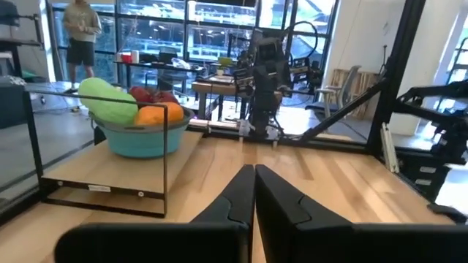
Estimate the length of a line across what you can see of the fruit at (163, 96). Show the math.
Real size: about 4.5 cm
Edge pixels: (153, 96), (175, 98)
Apparent size = sqrt((175 - 153)^2 + (98 - 96)^2) = 22 px
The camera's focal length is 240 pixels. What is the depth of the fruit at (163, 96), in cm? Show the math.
Distance from the camera = focal length * real size / apparent size = 240 * 4.5 / 22 = 49.1 cm
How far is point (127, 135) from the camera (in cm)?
39.9
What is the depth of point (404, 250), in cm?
3.5
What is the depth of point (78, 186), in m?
0.361
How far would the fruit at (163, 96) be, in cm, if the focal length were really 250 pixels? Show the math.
Distance from the camera = focal length * real size / apparent size = 250 * 4.5 / 22 = 51.1 cm
